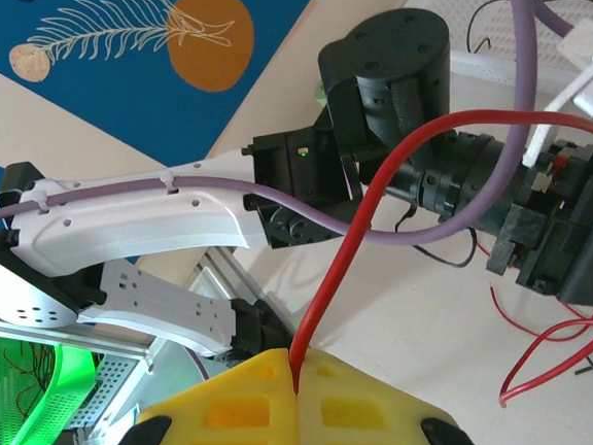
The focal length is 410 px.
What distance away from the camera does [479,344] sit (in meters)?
0.460

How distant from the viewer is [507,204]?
0.733 feet

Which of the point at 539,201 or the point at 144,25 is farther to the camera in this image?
the point at 144,25

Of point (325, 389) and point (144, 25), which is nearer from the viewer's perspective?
point (325, 389)

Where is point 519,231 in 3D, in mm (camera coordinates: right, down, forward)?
(115, 5, 209)

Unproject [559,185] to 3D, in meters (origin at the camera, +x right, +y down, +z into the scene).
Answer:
(0.132, -0.018, 0.203)

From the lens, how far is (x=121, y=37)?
0.609 metres

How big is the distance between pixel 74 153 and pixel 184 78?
0.716 feet

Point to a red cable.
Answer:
[318, 307]

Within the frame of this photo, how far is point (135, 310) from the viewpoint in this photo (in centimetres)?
39.9

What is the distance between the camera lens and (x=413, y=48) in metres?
0.204

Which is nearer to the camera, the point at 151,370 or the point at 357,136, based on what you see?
the point at 357,136

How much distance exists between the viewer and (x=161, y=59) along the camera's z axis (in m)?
0.652

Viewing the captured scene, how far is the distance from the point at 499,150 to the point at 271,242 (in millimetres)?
160

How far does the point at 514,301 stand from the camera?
0.455 m

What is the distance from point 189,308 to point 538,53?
1.847 feet

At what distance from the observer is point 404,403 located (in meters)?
0.068

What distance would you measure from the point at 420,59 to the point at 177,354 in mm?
744
